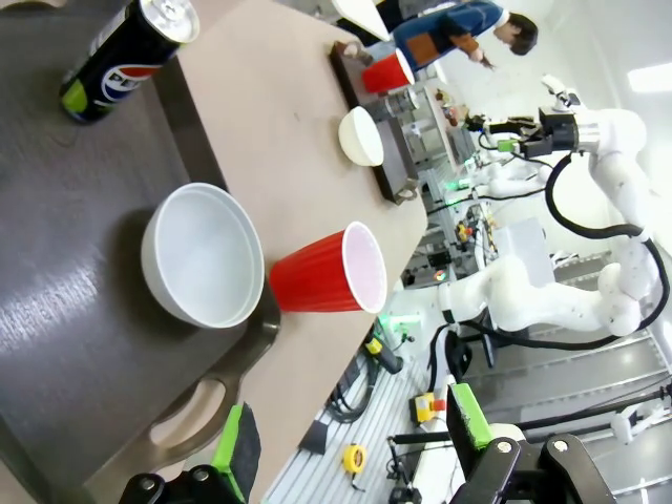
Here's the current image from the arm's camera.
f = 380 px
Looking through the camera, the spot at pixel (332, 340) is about 0.502 m away.
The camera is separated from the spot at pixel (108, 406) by 0.215 m.
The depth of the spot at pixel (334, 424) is 0.710 m.
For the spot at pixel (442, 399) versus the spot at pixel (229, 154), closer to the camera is the spot at pixel (229, 154).
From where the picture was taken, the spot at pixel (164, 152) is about 0.310 m away.
